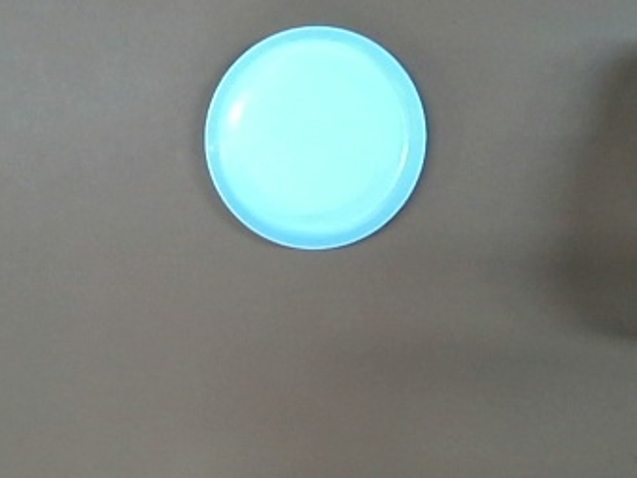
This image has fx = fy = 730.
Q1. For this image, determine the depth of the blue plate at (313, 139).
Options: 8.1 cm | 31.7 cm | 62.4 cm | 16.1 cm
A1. 62.4 cm

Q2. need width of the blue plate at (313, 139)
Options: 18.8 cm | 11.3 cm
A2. 18.8 cm

